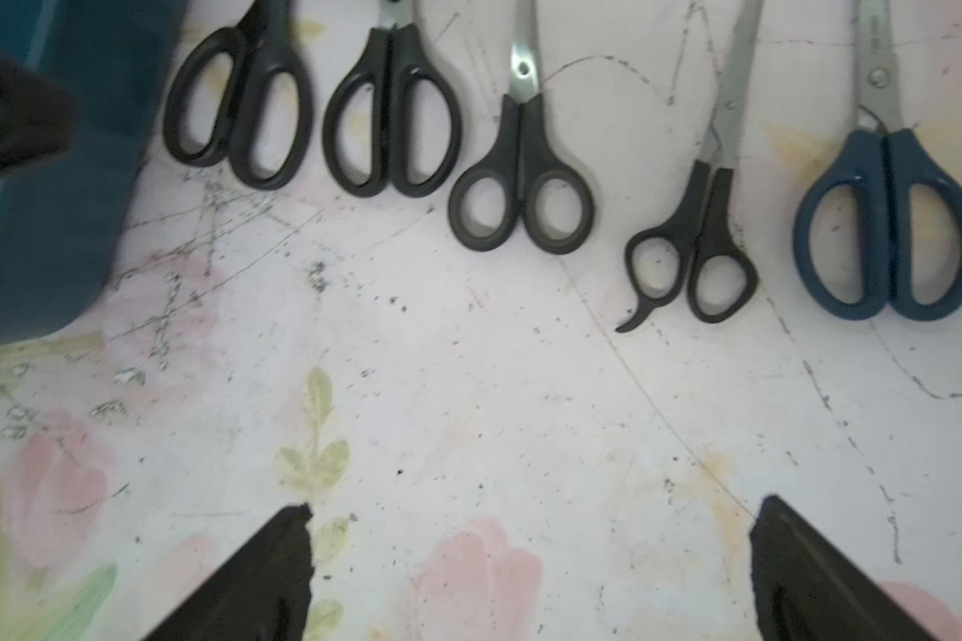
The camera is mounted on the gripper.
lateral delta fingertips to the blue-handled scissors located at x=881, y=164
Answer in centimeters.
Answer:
13.9cm right.
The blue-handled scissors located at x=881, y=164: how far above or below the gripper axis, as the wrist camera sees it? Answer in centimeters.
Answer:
2.8cm up.
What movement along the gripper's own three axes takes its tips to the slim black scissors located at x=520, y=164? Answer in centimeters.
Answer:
0.4cm left; 2.0cm up; 15.3cm forward.
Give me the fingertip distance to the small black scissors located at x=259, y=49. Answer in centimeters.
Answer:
23.7cm.
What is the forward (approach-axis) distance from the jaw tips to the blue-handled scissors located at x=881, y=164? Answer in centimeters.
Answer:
12.8cm.
